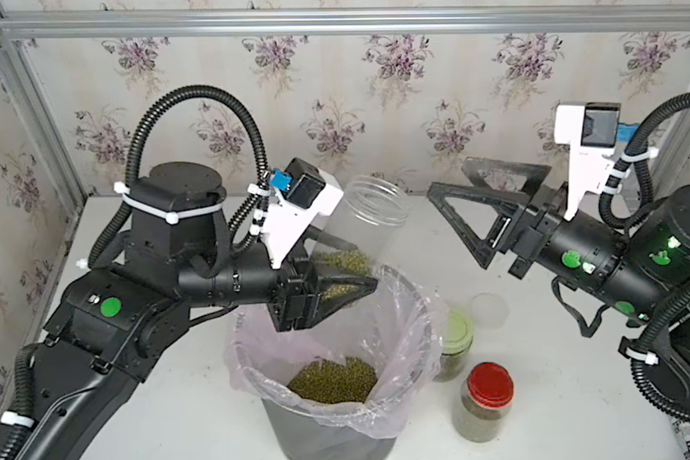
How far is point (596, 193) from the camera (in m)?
0.49
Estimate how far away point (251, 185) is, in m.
0.49
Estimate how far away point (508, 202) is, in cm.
46.1
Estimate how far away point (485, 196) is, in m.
0.47
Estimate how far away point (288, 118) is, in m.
1.14
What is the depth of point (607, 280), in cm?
48.4
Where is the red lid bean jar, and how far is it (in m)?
(487, 390), 0.823 m
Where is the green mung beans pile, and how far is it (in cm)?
(344, 378), 92.5 cm
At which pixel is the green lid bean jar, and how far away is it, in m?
(459, 337), 0.895 m
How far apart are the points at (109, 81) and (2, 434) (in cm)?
81.2
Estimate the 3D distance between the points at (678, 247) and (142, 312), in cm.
38.3
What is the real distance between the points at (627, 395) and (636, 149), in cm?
62.1
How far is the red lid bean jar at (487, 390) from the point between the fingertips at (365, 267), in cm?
33.0
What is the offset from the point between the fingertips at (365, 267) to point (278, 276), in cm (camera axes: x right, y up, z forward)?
-7.8, -0.6, -6.7
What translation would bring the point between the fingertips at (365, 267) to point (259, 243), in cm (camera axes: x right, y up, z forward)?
-9.8, 2.4, -4.8
